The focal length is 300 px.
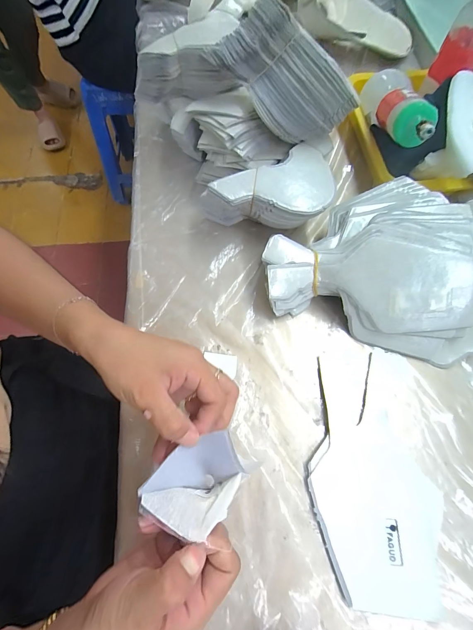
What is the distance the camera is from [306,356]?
1.125ft

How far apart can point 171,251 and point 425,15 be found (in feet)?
2.960

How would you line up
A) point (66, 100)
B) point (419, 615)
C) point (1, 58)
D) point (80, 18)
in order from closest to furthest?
1. point (419, 615)
2. point (80, 18)
3. point (1, 58)
4. point (66, 100)

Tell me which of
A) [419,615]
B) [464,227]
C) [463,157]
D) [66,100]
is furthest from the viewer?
[66,100]

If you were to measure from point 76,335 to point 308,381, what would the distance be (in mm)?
236

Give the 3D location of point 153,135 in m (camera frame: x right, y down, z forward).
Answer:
(-0.134, -0.291, 0.478)

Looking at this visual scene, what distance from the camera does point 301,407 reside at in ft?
1.050

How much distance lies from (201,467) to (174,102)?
464 millimetres

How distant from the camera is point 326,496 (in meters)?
0.280

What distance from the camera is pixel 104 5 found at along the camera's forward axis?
0.765m

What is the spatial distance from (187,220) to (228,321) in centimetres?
16.2

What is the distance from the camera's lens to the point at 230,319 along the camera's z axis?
356mm

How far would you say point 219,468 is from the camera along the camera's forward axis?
219mm

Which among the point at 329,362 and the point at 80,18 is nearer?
the point at 329,362

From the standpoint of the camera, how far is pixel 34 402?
331 mm

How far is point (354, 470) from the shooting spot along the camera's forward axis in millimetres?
289

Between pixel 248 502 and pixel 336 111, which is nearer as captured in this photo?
pixel 248 502

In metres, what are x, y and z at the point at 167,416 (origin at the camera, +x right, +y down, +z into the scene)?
(-0.047, 0.069, 0.203)

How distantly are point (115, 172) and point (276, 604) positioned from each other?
4.541 feet

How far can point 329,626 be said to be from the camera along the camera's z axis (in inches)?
9.79

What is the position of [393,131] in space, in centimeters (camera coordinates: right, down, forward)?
(19.8, -23.2, 37.3)

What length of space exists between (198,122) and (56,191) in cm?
132.0
